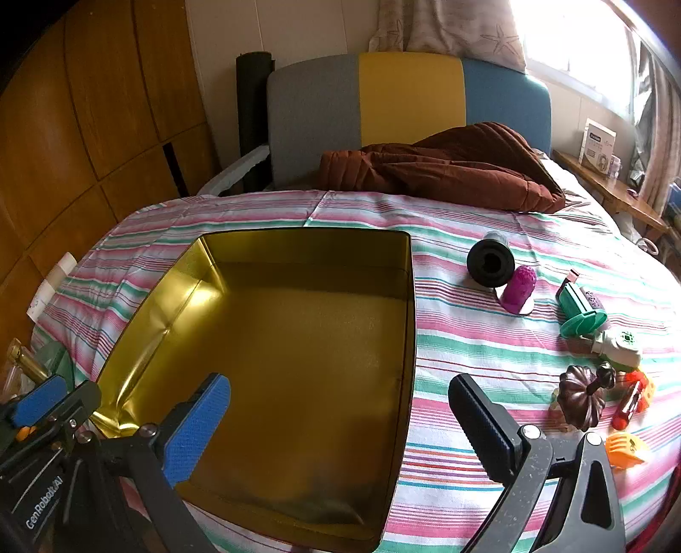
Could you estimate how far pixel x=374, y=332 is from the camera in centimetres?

24.5

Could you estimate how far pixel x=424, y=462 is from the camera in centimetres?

15.7

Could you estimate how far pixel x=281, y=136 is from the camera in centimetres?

88.2

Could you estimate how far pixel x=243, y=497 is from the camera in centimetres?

14.8

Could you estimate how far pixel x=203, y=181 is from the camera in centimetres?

117.5

